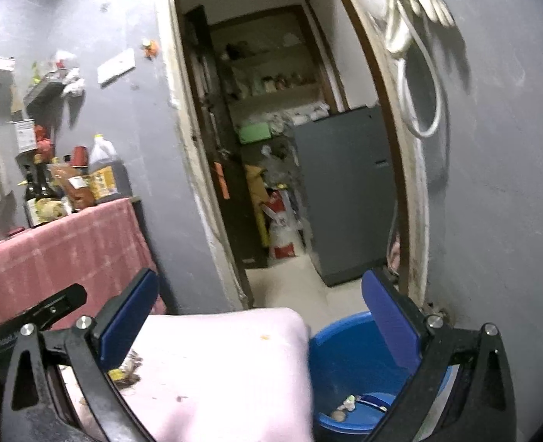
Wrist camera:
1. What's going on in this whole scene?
The view looks past two black gripper fingers with blue pads toward a pale pink covered surface and a round blue tub with a few small items in it. On the left, bottles and other containers stand on a surface draped with a reddish-pink cloth against a grey wall. Through an open doorway there is a large grey cabinet-like object and a recess with cluttered shelves.
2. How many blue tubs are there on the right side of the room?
Just one
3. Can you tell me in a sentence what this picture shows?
A robot gripper with blue pads is held in a grey-walled room, in front of a pale pink covered surface and a blue tub, with an open doorway behind.
4. Can you estimate how far pixel (131, 254) is from pixel (304, 51) (cm)? Round it. Just the number.
198
5. Given pixel (109, 197) and the blue bucket @ (339, 349), return the one closer to the camera.
blue bucket @ (339, 349)
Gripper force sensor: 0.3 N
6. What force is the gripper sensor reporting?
The gripper force sensor reads 0.3 N.
7. I want to know how far pixel (304, 51) is from the camera. (Unit: cm) Round it. Just the number.
164
8. From the camera's viewpoint, is pixel (305, 366) closer in than pixel (241, 58)?
yes
